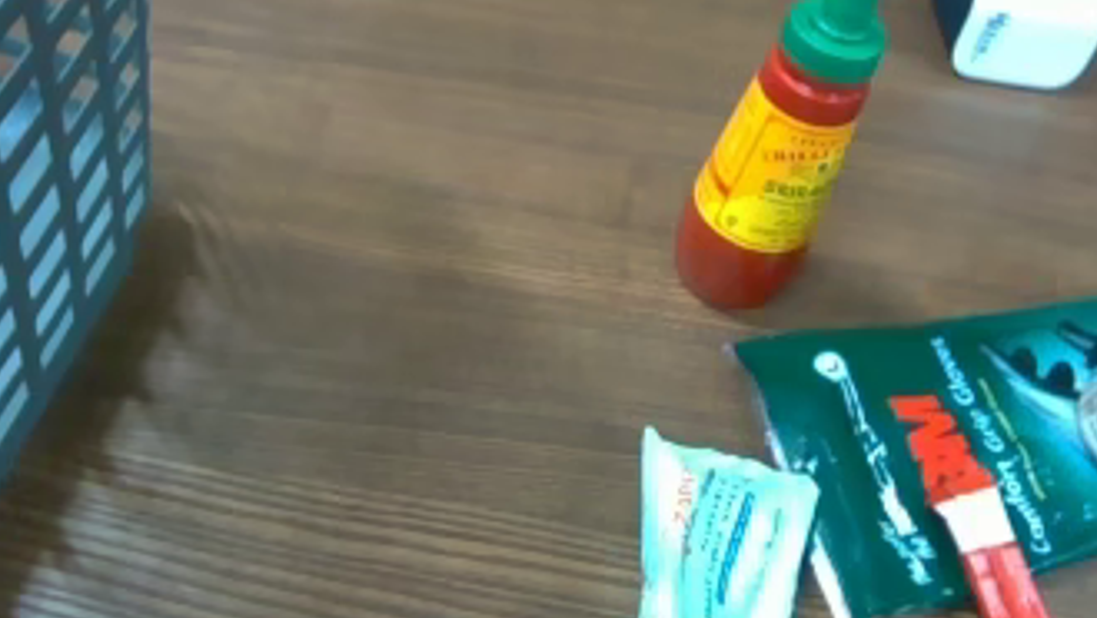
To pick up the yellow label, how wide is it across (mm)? 52
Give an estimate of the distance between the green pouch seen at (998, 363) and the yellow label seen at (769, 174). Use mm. 159
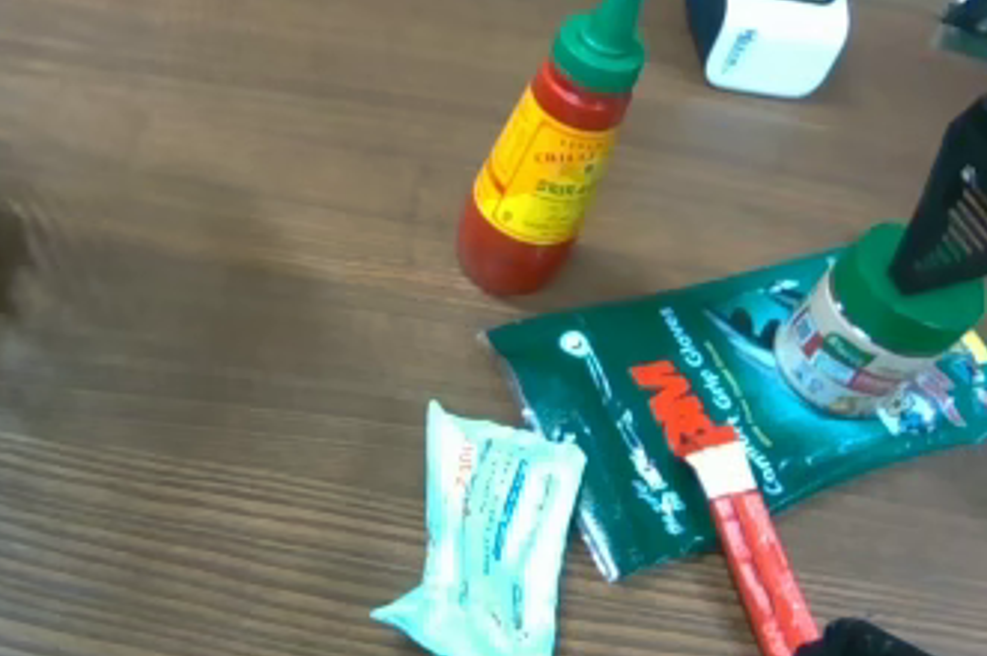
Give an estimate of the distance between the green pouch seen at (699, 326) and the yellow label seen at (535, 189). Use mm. 130
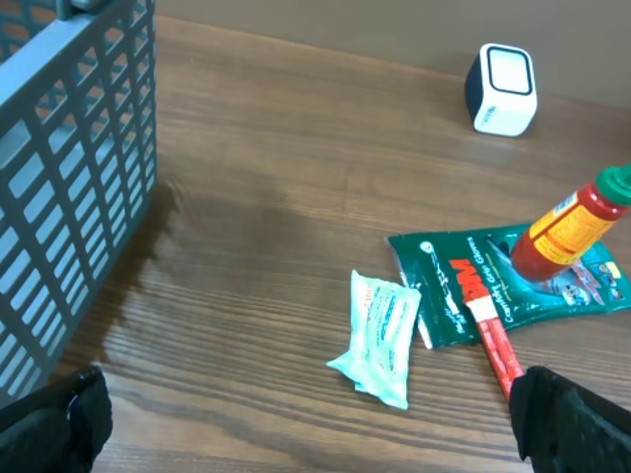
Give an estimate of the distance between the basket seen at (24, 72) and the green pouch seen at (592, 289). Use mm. 574
